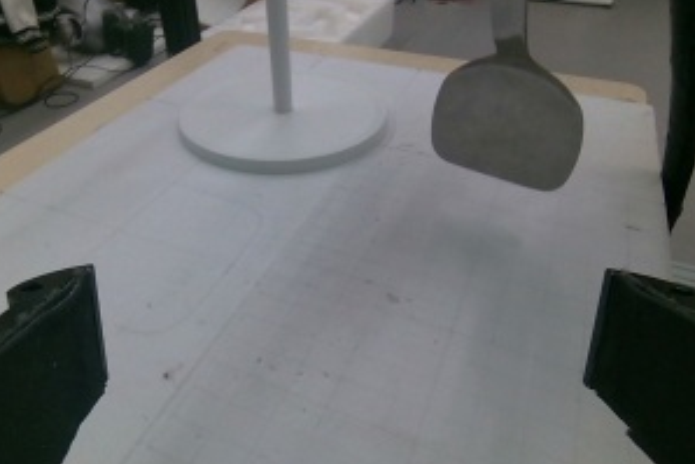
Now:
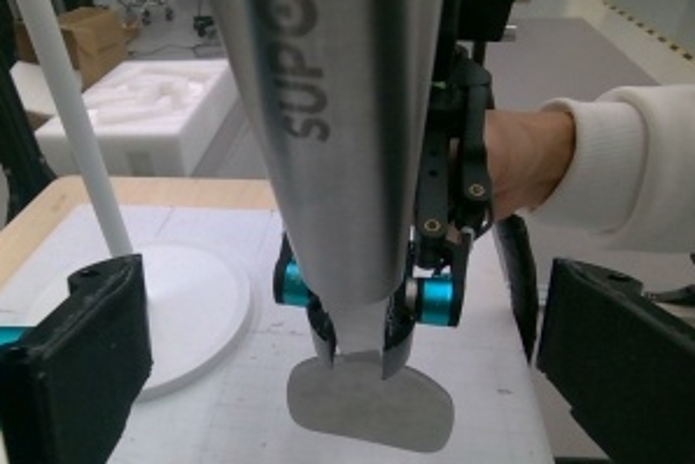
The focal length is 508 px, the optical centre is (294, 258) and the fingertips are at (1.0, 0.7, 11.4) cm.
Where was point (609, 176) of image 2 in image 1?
out of view
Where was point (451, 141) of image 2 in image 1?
out of view
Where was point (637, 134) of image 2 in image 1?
out of view
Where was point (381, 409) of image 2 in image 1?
[515, 137]
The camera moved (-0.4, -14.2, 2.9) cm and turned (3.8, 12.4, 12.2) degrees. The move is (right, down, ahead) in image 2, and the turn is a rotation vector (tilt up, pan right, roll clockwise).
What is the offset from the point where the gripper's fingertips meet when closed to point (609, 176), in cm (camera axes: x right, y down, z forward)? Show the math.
Same point in image 1: out of view, so can't triangulate
Estimated depth: about 26.2 cm
Right of the camera: about 16.4 cm
Down from the camera: about -4.3 cm
From the fingertips = (right, down, depth) - fingertips = (16.4, -4.3, 26.2) - (1.0, 0.7, 11.4) = (15.4, -5.0, 14.8) cm
If I closed now, would that point be between the fingertips? no
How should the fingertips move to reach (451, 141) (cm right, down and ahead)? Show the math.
Same point in image 1: out of view, so can't triangulate
Estimated depth: about 19.4 cm
Right of the camera = (x - centre x) * depth / focal length = (451 - 294) * 19.4 / 508 = 6.0 cm
Down from the camera = (y - centre y) * depth / focal length = (141 - 258) * 19.4 / 508 = -4.5 cm
From the fingertips = (right, down, depth) - fingertips = (6.0, -4.5, 19.4) - (1.0, 0.7, 11.4) = (5.0, -5.2, 8.0) cm
If I closed now, would that point be between the fingertips? no
